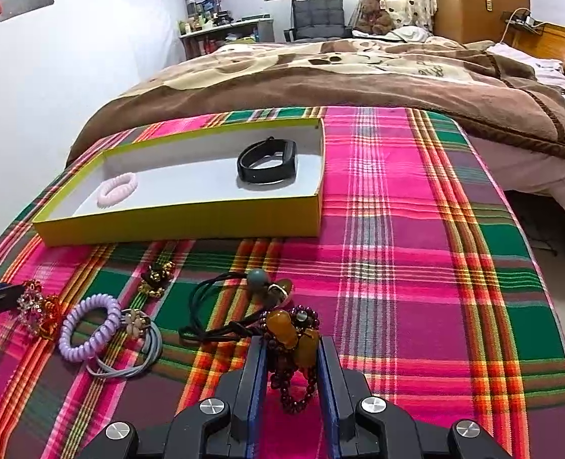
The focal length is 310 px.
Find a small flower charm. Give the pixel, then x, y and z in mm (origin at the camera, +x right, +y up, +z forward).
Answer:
(134, 321), at (-85, -50, 157)

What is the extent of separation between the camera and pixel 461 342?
134 mm

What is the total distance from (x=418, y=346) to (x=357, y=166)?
0.185 metres

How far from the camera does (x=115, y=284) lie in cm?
20.1

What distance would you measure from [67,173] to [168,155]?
0.704 ft

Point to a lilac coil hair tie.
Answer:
(89, 328)

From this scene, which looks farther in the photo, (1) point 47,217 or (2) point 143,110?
(2) point 143,110

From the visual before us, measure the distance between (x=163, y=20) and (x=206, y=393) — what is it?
282.5cm

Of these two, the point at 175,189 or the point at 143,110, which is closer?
the point at 175,189

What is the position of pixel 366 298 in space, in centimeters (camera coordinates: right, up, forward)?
(4.7, -3.8, 16.6)

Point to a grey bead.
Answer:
(258, 279)

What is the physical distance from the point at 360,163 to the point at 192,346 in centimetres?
22.0

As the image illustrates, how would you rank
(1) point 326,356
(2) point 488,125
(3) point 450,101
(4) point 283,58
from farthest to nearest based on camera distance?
1. (4) point 283,58
2. (3) point 450,101
3. (2) point 488,125
4. (1) point 326,356

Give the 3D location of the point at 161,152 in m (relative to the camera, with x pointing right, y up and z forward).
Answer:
(-0.143, 0.095, 0.343)

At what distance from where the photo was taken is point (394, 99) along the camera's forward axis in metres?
0.664

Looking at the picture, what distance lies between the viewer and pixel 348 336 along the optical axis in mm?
150

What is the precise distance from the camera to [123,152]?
349mm

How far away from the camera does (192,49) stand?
96.15 inches

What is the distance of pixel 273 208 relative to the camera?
0.199m

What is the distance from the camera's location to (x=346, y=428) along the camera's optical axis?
6.3 cm
